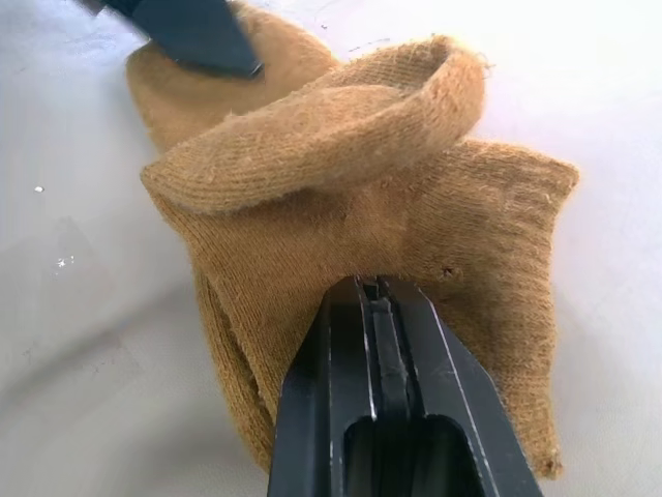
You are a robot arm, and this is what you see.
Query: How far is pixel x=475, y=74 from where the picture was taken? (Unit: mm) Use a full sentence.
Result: In camera coordinates, pixel x=475, y=74 has a depth of 68 mm.
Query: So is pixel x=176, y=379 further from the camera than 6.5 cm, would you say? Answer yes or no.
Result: Yes.
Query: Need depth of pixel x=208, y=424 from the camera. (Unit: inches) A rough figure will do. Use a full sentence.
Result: In camera coordinates, pixel x=208, y=424 has a depth of 4 in.
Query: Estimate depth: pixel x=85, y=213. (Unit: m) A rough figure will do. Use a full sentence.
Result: Along the camera's viewing axis, pixel x=85, y=213 is 0.13 m out.
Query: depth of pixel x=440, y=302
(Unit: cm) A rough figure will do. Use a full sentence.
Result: Measured from the camera, pixel x=440, y=302 is 10 cm away.
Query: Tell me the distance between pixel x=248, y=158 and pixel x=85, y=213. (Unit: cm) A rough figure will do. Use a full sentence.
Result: The distance separating pixel x=248, y=158 and pixel x=85, y=213 is roughly 8 cm.
